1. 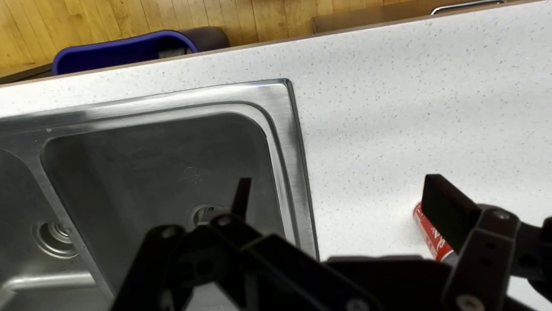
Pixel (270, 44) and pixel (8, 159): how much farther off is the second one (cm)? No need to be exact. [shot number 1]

25 centimeters

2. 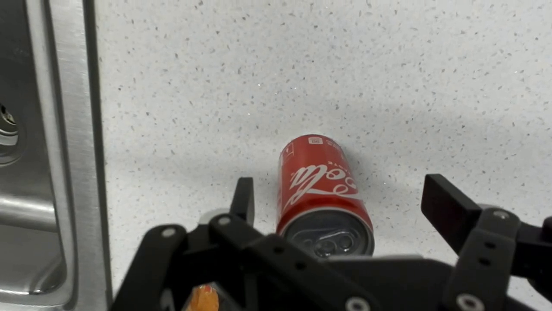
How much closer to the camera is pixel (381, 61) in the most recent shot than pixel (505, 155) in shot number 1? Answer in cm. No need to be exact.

19 centimeters

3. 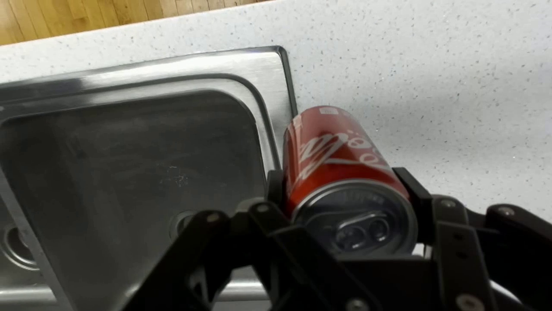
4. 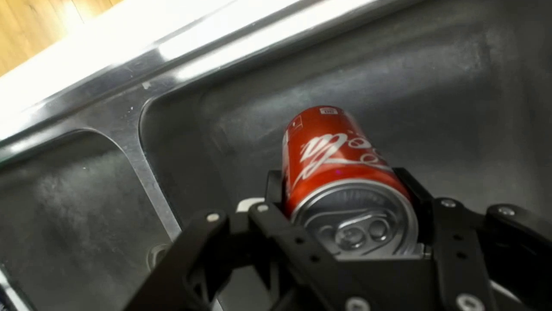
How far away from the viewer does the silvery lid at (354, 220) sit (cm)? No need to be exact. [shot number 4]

13 centimeters

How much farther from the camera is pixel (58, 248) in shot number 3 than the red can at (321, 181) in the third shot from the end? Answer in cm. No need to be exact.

31 centimeters

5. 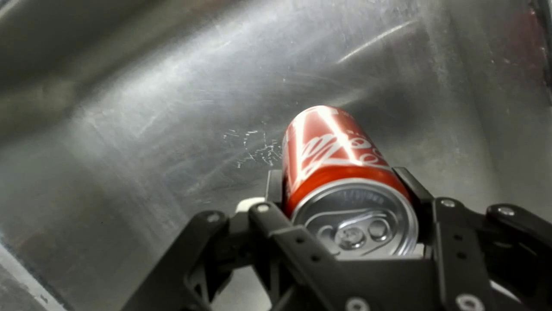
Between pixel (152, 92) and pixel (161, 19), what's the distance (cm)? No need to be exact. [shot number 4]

7 centimeters

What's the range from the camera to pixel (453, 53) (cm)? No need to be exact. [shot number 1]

37 centimeters

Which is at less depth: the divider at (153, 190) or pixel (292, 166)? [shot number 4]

pixel (292, 166)

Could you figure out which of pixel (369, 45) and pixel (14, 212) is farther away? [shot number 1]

pixel (14, 212)

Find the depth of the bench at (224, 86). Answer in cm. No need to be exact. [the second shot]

24 centimeters

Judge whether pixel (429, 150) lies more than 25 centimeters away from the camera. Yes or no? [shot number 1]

yes

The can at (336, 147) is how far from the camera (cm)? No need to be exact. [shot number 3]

15 centimeters

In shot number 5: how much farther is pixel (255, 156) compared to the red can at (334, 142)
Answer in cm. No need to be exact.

15 centimeters

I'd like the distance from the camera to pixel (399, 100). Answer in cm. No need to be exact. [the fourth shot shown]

34 centimeters

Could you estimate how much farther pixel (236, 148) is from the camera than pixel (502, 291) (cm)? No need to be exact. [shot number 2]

19 centimeters

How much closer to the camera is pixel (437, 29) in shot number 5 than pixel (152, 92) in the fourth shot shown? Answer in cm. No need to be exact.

7 centimeters

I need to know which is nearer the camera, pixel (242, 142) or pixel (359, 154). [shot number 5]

pixel (359, 154)

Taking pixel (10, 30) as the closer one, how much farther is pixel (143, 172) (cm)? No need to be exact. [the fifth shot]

16 centimeters

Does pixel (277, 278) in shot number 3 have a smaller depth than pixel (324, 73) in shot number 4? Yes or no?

yes

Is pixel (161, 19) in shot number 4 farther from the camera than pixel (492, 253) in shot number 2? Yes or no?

yes

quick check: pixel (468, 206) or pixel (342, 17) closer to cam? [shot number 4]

pixel (342, 17)

